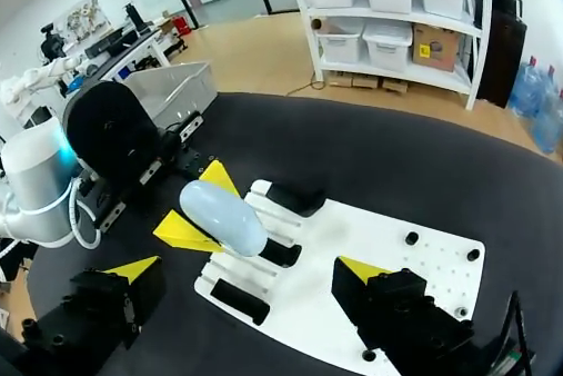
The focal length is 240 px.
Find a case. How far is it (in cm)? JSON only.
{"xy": [224, 217], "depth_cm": 11.5}
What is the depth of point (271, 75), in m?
1.86
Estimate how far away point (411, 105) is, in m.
1.22
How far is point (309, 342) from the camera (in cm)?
17.4
